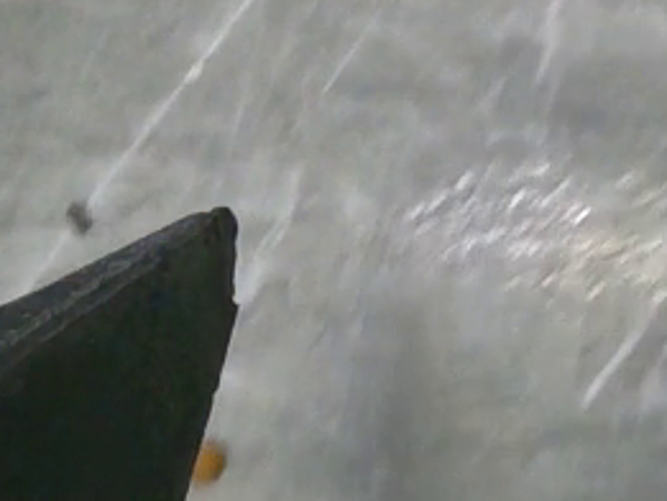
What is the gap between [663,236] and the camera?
0.635 feet

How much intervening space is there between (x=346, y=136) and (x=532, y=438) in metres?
0.066

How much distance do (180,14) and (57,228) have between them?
4.8 centimetres

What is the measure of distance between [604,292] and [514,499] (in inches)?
1.55

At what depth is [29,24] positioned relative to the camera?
239 mm

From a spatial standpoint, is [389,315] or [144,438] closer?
[144,438]

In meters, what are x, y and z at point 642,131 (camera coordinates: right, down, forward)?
(0.057, -0.021, 0.196)

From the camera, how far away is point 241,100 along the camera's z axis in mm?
223

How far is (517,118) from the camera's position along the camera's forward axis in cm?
20.4

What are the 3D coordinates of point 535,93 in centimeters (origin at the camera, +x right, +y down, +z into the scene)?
(3.8, -2.9, 20.4)

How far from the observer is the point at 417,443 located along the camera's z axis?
205 millimetres

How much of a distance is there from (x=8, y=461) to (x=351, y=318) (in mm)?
110

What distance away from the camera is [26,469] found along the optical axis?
0.109 meters

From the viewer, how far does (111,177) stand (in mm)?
229

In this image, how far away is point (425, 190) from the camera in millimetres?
209

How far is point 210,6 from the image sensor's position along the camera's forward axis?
227 millimetres

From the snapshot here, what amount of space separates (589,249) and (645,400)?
0.029 metres

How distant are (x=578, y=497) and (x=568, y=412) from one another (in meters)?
0.014

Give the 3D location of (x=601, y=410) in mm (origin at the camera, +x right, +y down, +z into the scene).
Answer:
(48, 28, 194)
